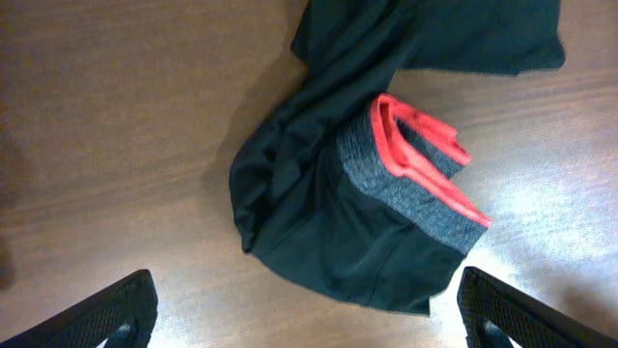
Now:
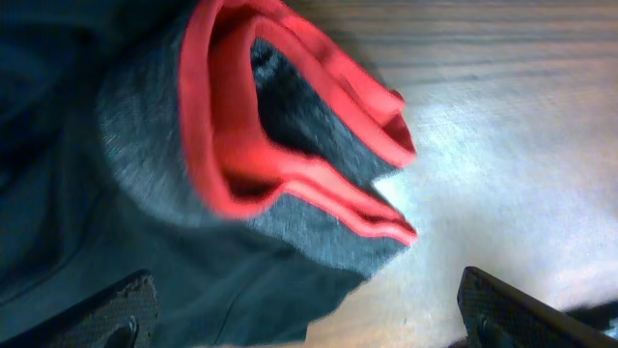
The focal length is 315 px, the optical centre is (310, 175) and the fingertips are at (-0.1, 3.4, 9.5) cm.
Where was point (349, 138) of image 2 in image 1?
[433, 148]
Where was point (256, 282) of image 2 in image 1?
[394, 257]
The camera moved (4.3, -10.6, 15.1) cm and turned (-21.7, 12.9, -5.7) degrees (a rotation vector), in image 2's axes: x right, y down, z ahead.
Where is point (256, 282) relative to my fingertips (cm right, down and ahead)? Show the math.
In image 1: (394, 257)
Lens distortion: small
Corrected for the turn = (394, 257) rotated by (21.7, -12.9, 5.7) degrees = (317, 139)
Shift in y = 139 - 282 = -143 px
Pixels from centre = 139 - 175 = -36 px
Depth = (focal length * move down - pixels from centre * move ahead) / shift = (315 * (-10.6) - (-36) * 15.1) / (-143) = (-3339 - (-543.6)) / (-143) = -2795.4 / (-143) = 19.5 cm
Right of the camera = (x - centre x) * depth / focal length = (256 - 310) * 19.5 / 315 = -3.3 cm
Down from the camera = (y - centre y) * depth / focal length = (282 - 175) * 19.5 / 315 = 6.6 cm
From the fingertips = (right, down, depth) - fingertips = (-3.3, 6.6, 19.5) - (-0.1, 3.4, 9.5) = (-3.2, 3.2, 10.0) cm
Would closing now pinch that exact spot? no
